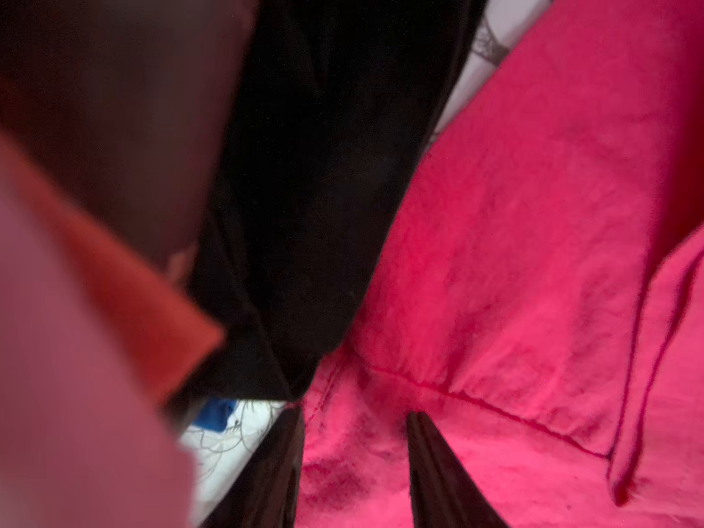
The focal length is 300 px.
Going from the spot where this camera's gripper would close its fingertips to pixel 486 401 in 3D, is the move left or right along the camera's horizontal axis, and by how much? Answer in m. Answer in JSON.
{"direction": "right", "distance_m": 0.042}

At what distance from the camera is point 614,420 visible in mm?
97

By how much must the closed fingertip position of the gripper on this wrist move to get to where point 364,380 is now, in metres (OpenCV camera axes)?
(0.002, -0.013, 0.001)

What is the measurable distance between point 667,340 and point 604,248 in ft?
0.107

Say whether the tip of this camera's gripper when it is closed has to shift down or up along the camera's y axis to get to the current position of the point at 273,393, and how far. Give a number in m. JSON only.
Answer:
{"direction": "up", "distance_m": 0.019}

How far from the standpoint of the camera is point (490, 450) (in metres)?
0.101

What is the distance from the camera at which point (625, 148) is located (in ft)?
0.280

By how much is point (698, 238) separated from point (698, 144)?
26mm

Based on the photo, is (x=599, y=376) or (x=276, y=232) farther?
(x=599, y=376)

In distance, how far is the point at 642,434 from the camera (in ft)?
0.316

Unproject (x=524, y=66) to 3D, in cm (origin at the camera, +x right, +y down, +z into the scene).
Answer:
(5.0, -5.3, 8.3)

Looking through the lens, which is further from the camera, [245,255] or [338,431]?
[338,431]

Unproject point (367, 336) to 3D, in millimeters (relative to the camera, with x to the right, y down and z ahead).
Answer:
(5, 22, 94)

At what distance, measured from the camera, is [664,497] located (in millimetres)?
97

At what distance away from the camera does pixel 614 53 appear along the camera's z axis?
0.082 m

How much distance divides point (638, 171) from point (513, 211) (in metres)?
0.038

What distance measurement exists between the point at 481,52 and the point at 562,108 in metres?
0.029

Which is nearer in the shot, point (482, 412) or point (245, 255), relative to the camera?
point (245, 255)

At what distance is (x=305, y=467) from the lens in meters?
0.105

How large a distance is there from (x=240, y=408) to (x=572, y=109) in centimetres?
13.7

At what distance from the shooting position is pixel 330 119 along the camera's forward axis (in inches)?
2.41

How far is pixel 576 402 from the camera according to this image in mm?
98

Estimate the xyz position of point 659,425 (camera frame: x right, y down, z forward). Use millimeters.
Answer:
(100, 49, 95)

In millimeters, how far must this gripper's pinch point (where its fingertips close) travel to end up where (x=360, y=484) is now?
24

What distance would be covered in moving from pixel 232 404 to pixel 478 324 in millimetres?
84
